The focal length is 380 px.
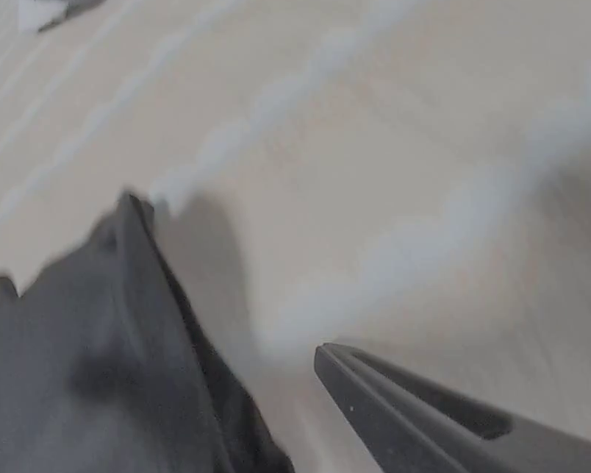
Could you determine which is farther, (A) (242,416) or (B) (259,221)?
(B) (259,221)

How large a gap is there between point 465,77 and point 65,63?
25.7cm

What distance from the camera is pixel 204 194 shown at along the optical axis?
14.6 centimetres

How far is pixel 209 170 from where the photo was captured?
0.485 ft

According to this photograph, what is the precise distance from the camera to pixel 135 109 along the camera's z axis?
0.579ft

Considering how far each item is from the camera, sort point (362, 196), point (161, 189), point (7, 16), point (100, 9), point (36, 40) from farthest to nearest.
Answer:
point (7, 16) > point (36, 40) > point (100, 9) > point (161, 189) > point (362, 196)

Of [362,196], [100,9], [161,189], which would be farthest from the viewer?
[100,9]

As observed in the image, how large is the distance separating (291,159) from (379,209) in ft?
0.117

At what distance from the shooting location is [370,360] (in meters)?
0.095

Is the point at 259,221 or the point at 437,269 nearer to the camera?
the point at 437,269

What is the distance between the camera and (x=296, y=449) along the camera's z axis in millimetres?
108

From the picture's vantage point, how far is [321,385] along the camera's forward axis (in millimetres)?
112

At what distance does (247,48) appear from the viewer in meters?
0.158

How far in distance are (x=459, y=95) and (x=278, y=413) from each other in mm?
108

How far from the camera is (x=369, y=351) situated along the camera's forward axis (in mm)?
111

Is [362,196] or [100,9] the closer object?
[362,196]

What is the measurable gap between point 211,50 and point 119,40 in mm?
86

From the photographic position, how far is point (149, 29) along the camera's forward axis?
0.193 metres

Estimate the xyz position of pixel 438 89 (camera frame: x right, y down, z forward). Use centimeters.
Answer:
(4.8, -4.4, 12.3)

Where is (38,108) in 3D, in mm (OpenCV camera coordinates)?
(-182, -92, 222)

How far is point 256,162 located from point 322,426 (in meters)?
0.089

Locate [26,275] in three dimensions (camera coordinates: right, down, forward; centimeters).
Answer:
(-14.1, 2.7, 17.3)

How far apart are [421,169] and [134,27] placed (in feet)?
0.627
